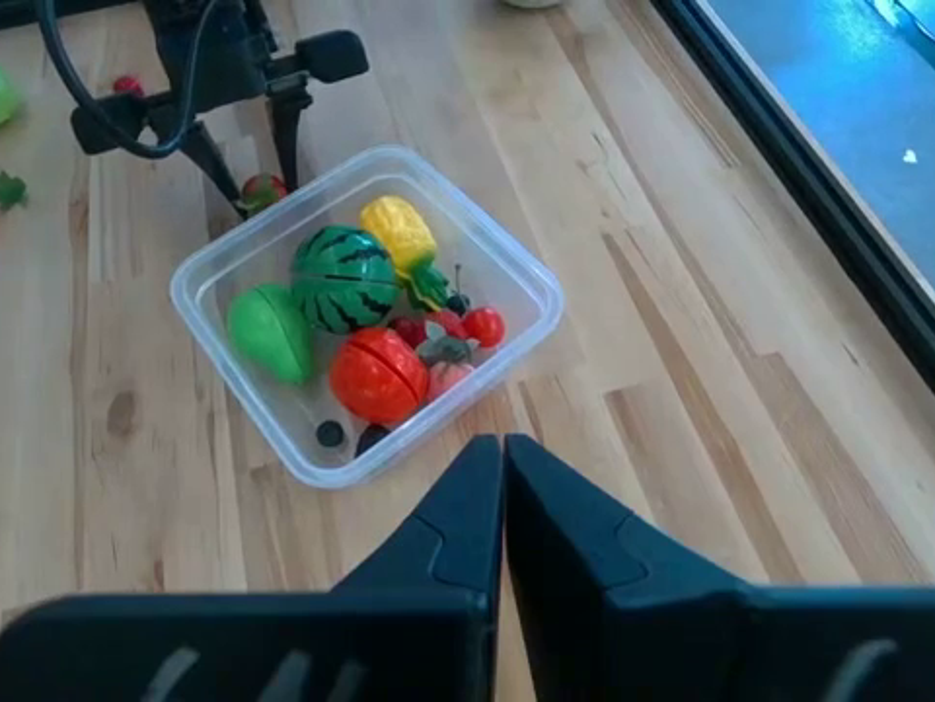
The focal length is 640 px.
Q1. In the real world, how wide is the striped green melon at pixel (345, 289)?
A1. roughly 2.4 inches

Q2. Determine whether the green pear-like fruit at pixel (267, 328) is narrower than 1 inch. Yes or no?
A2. no

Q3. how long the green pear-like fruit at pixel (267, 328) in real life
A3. It's 2.4 inches long.

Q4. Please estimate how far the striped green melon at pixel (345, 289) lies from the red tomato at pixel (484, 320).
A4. approx 3.4 inches

